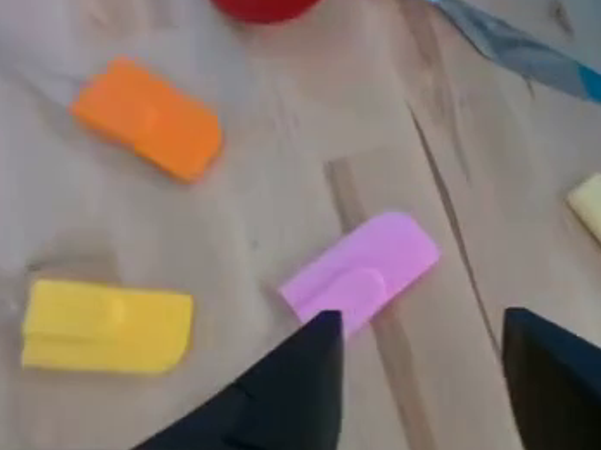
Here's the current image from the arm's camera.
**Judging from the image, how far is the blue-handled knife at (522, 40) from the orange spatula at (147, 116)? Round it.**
roughly 7 inches

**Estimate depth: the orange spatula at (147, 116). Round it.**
roughly 9 inches

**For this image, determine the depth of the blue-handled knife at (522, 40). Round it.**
roughly 10 inches

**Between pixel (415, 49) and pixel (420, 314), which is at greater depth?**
pixel (415, 49)

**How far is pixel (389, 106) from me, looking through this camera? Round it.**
roughly 10 inches

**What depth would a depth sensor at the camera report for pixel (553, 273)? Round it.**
roughly 9 inches

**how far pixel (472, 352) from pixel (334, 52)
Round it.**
roughly 6 inches

